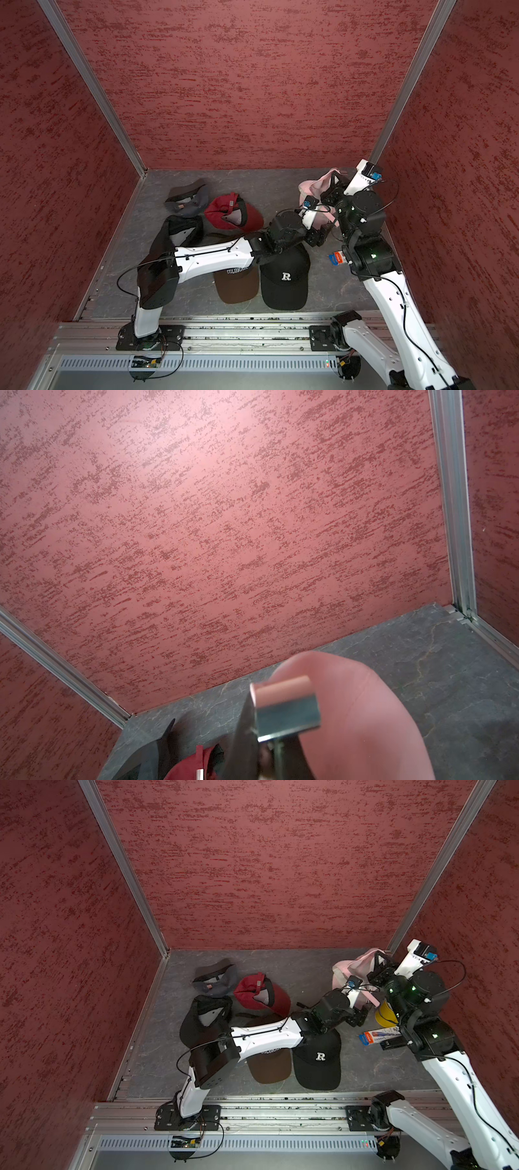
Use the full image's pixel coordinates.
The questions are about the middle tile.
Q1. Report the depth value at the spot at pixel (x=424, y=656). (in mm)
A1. Roughly 493 mm from the viewpoint.

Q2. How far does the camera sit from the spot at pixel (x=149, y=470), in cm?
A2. It's roughly 46.4 cm from the lens.

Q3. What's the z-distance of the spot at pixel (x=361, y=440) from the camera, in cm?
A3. The camera is 42.1 cm from the spot at pixel (x=361, y=440).

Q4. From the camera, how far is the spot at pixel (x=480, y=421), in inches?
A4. The depth is 13.6 in.

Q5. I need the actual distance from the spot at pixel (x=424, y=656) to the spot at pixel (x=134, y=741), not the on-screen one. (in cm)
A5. My estimate is 90.3 cm.

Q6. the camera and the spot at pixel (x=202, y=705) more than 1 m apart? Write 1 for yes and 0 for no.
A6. 0

